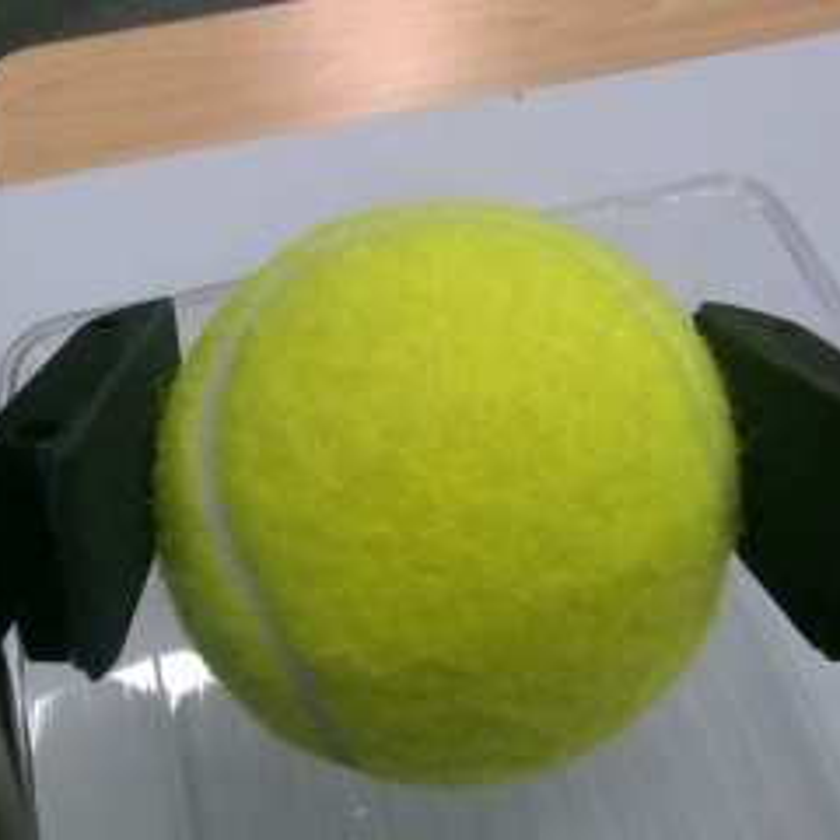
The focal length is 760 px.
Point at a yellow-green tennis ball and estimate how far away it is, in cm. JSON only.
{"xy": [449, 446], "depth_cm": 7.8}
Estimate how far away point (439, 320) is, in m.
0.08
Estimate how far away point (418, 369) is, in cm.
8.0
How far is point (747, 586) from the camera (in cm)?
19.7
